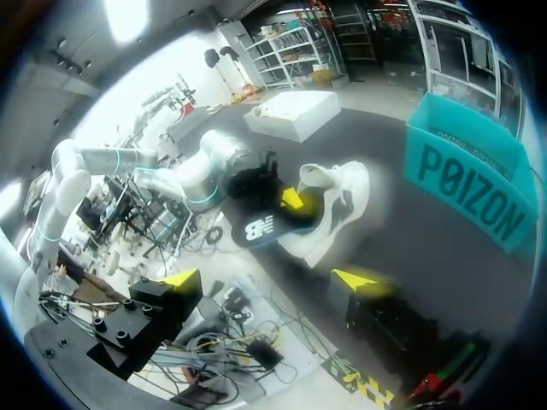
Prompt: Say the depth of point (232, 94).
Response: About 417 centimeters

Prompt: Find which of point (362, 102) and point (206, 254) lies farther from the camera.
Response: Point (362, 102)

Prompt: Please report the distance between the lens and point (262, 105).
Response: About 84 centimeters

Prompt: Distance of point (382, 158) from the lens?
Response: About 43 centimeters

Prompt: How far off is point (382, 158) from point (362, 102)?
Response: About 248 centimeters

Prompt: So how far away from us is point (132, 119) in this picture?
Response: About 110 centimeters

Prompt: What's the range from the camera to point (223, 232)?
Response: About 166 centimeters

